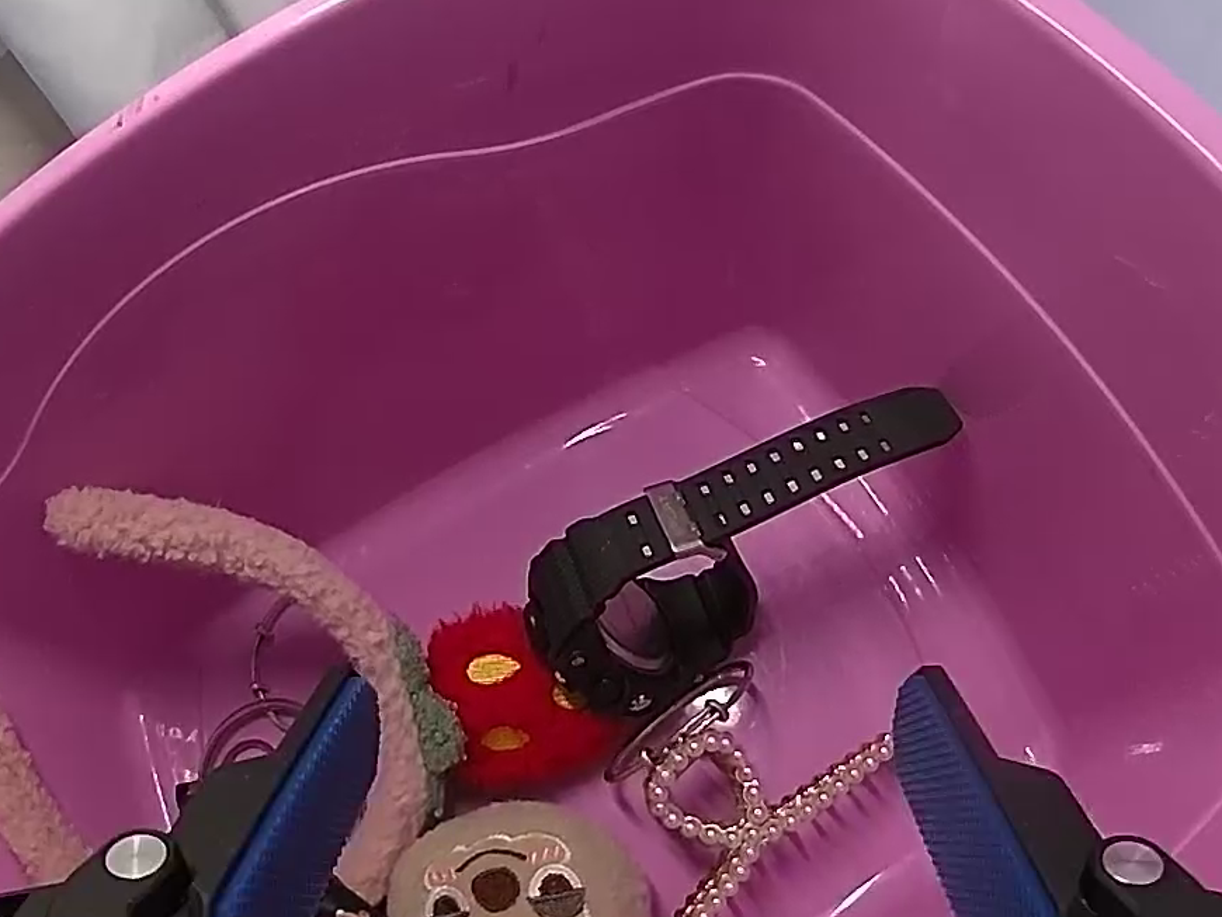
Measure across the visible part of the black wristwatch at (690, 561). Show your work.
Actual span ≈ 12.9 cm
Endpoints: (550, 667), (924, 386)
Span in pixels = √((924 - 550)² + (667 - 386)²) = 468 px
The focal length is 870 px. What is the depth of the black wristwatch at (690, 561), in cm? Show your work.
Depth = focal length · actual span / span in pixels = 870 · 12.9 / 468 = 24.0 cm
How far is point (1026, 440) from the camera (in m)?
0.203
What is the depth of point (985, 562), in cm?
25.4
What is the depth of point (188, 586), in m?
0.277
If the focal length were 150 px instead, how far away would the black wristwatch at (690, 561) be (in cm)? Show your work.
Depth = focal length · actual span / span in pixels = 150 · 12.9 / 468 = 4.1 cm
